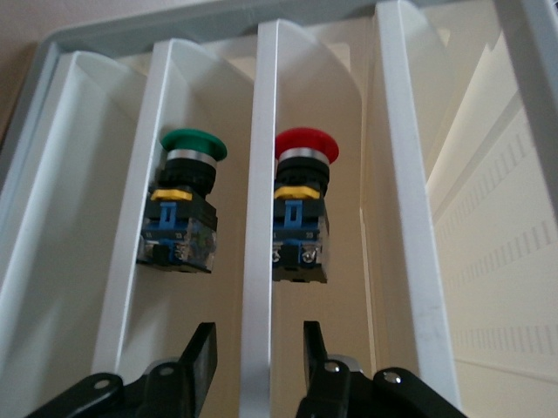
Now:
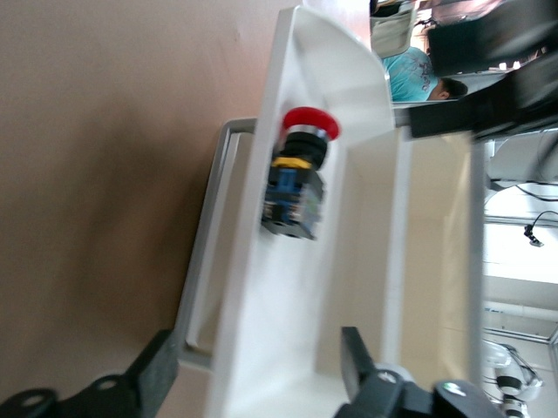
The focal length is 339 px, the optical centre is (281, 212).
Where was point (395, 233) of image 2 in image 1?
[410, 190]
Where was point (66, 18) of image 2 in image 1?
out of view
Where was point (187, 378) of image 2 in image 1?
out of view
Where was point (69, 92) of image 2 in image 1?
out of view
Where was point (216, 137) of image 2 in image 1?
[29, 59]
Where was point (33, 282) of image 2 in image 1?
out of view
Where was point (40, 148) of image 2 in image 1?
out of view
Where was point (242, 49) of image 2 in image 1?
out of view
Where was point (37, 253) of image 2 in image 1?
out of view
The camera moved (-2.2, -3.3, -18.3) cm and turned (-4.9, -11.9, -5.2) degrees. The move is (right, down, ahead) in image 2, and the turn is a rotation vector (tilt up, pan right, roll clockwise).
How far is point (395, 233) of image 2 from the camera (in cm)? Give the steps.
In image 1: (410, 190)
Lens distortion: small
Without the rotation = (410, 190) rotated by (4.9, 11.9, 5.2) degrees = (504, 173)
Shift in x = 504 - 395 = 109 px
Pixels from centre = 504 - 281 = 223 px
Depth = (focal length · move right - pixels from centre · move ahead) / shift = (339 · (-2.2) - 223 · (-18.3)) / 109 = (-745.8 - (-4080.9)) / 109 = 3335.1 / 109 = 30.6 cm
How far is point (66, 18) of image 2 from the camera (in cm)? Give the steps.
In image 1: out of view, so can't triangulate
Depth by eye ≈ 23.3 cm
